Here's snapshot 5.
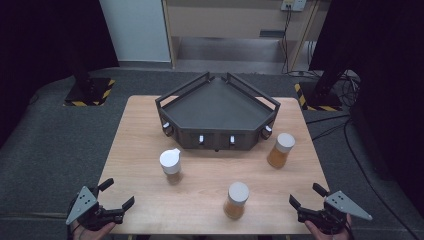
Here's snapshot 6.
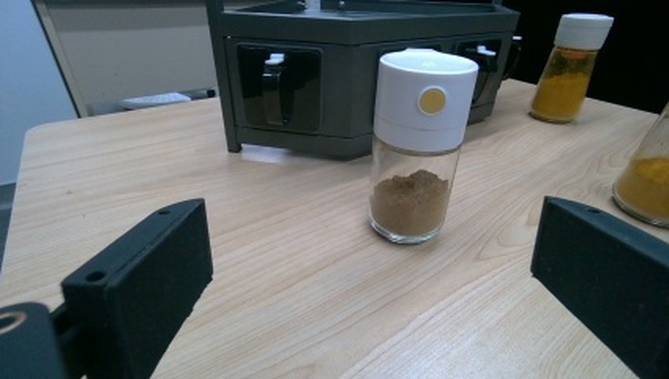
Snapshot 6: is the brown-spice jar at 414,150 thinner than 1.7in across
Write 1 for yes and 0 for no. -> 0
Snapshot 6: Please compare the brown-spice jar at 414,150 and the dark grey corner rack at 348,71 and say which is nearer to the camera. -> The brown-spice jar
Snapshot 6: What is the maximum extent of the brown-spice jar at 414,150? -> 5.5in
